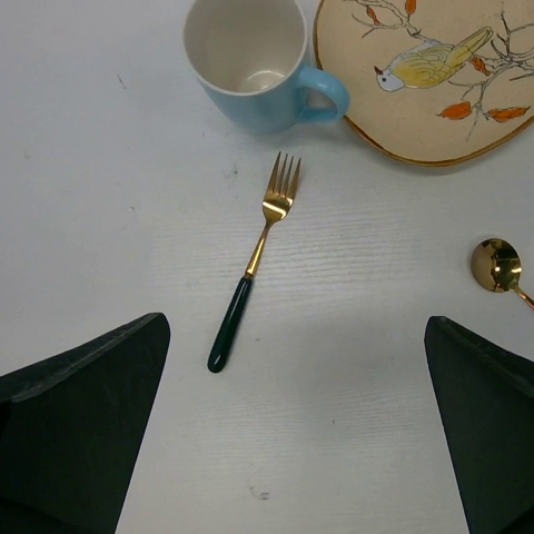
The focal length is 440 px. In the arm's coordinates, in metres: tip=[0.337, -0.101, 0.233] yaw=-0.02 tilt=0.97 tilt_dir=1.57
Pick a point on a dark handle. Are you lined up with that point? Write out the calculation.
Dark handle: at (231, 322)
Where the gripper would land if it went straight down: (314, 317)
Gap right in the image ~ -0.068 m
Gap up in the image ~ -0.004 m
Image right, in the arm's axes = (cos(yaw), sin(yaw)) = (cos(-0.02), sin(-0.02)) = (1.000, -0.020)
Image up, in the arm's axes = (-sin(yaw), cos(yaw)) = (0.020, 1.000)
Move = gap right * image right + gap up * image up = -0.068 * (1.000, -0.020) + (-0.004) * (0.020, 1.000) = (-0.068, -0.003) m
Goal = tip + move = (0.337, -0.101) + (-0.068, -0.003) = (0.269, -0.104) m
Length of the move = sqrt((-0.068)**2 + (-0.003)**2) = 0.068 m
Lined up (within 0.02 m)? 0.068 >= 0.02, so no
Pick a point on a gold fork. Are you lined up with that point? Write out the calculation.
Gold fork: at (284, 183)
Where the gripper would land if it went straight down: (314, 317)
Gap right in the image ~ -0.026 m
Gap up in the image ~ 0.112 m
Image right, in the arm's axes = (cos(yaw), sin(yaw)) = (cos(-0.02), sin(-0.02)) = (1.000, -0.020)
Image up, in the arm's axes = (-sin(yaw), cos(yaw)) = (0.020, 1.000)
Move = gap right * image right + gap up * image up = -0.026 * (1.000, -0.020) + 0.112 * (0.020, 1.000) = (-0.024, 0.113) m
Goal = tip + move = (0.337, -0.101) + (-0.024, 0.113) = (0.313, 0.012) m
Length of the move = sqrt((-0.024)**2 + 0.113**2) = 0.116 m
Lined up (within 0.02 m)? 0.116 >= 0.02, so no
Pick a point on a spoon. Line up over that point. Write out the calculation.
Spoon: at (496, 266)
Where the gripper would land if it went straight down: (314, 317)
Gap right in the image ~ 0.144 m
Gap up in the image ~ 0.041 m
Image right, in the arm's axes = (cos(yaw), sin(yaw)) = (cos(-0.02), sin(-0.02)) = (1.000, -0.020)
Image up, in the arm's axes = (-sin(yaw), cos(yaw)) = (0.020, 1.000)
Move = gap right * image right + gap up * image up = 0.144 * (1.000, -0.020) + 0.041 * (0.020, 1.000) = (0.145, 0.038) m
Goal = tip + move = (0.337, -0.101) + (0.145, 0.038) = (0.482, -0.063) m
Length of the move = sqrt(0.145**2 + 0.038**2) = 0.150 m
Already lined up (within 0.02 m)? 0.150 >= 0.02, so no
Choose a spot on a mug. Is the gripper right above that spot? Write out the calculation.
Mug: at (246, 45)
Where the gripper would land if it went straight down: (314, 317)
Gap right in the image ~ -0.051 m
Gap up in the image ~ 0.203 m
Image right, in the arm's axes = (cos(yaw), sin(yaw)) = (cos(-0.02), sin(-0.02)) = (1.000, -0.020)
Image up, in the arm's axes = (-sin(yaw), cos(yaw)) = (0.020, 1.000)
Move = gap right * image right + gap up * image up = -0.051 * (1.000, -0.020) + 0.203 * (0.020, 1.000) = (-0.047, 0.204) m
Goal = tip + move = (0.337, -0.101) + (-0.047, 0.204) = (0.290, 0.103) m
Length of the move = sqrt((-0.047)**2 + 0.204**2) = 0.209 m
Lined up (within 0.02 m)? 0.209 >= 0.02, so no
